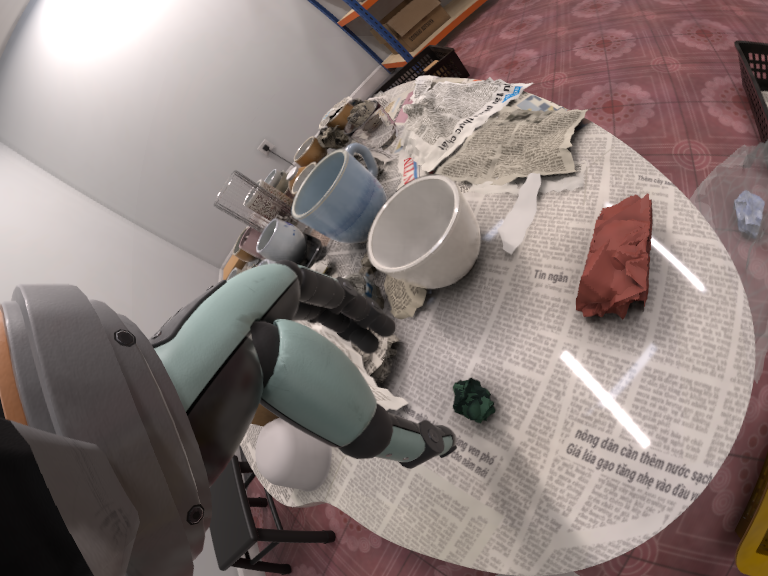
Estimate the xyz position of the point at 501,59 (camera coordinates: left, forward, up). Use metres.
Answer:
(-0.503, 1.070, 0.979)

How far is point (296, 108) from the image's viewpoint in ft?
5.947

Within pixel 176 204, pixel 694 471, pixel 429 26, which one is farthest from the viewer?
pixel 176 204

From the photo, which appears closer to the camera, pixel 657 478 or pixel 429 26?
pixel 657 478

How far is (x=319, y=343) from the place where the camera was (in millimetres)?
80

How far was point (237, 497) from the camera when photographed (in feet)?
2.083

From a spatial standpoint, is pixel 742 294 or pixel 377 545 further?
pixel 377 545

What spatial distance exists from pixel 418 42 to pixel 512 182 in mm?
1820

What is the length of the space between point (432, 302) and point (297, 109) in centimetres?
202.9

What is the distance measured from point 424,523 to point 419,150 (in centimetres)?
38.9

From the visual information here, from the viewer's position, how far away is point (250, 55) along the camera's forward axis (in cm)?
149.5

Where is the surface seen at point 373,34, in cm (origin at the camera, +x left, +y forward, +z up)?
(6.6, 159.0, 160.1)

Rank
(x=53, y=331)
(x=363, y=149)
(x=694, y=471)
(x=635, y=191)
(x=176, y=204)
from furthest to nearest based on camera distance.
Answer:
(x=176, y=204) → (x=363, y=149) → (x=635, y=191) → (x=694, y=471) → (x=53, y=331)

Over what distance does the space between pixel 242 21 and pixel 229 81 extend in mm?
406

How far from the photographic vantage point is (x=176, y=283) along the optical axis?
5.613ft

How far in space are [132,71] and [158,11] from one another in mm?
411

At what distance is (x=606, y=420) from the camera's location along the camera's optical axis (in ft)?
0.474

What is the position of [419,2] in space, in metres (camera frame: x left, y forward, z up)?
(-0.205, 1.331, 1.648)

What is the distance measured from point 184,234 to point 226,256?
1.204ft

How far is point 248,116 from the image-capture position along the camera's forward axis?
172.1cm

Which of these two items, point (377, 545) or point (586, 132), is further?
point (377, 545)

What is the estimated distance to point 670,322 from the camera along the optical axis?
13.7cm

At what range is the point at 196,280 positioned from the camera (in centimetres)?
189.7
